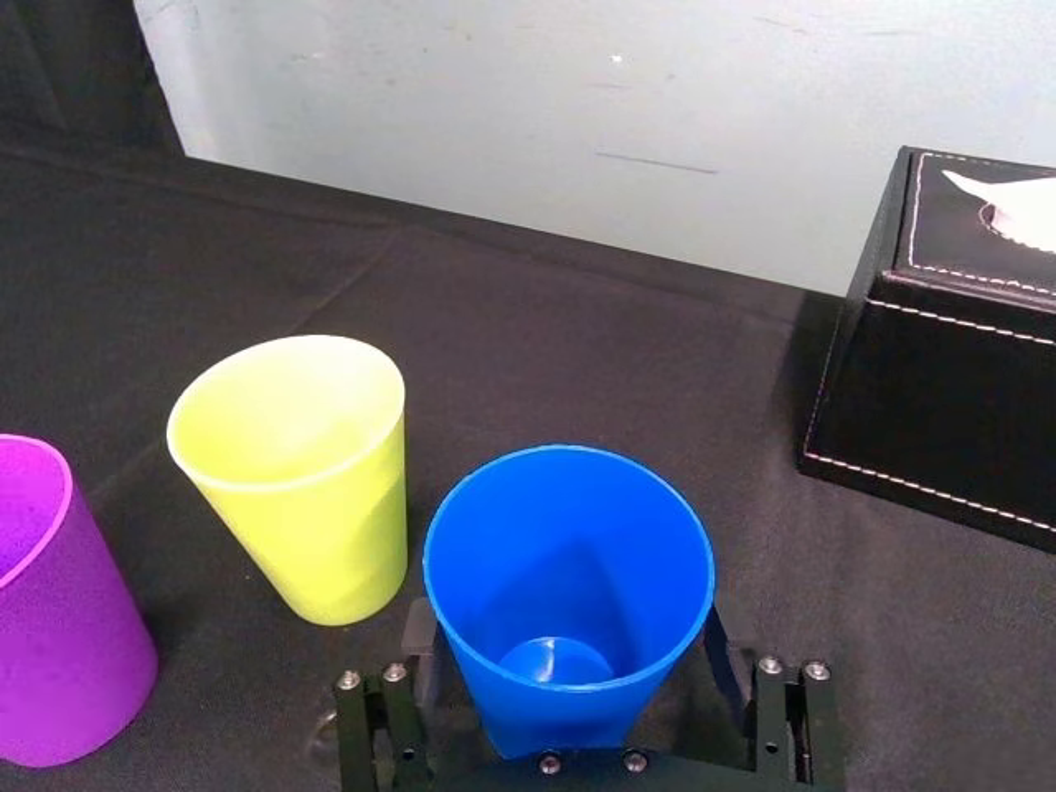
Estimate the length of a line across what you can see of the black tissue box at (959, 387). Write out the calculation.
True size ≈ 14.4 cm
Edges: (924, 511), (1023, 165)
Apparent size = sqrt((1023 - 924)^2 + (511 - 165)^2) = 360 px
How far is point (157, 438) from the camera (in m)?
0.29
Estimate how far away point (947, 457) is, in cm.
23.6
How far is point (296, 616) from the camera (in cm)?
22.2
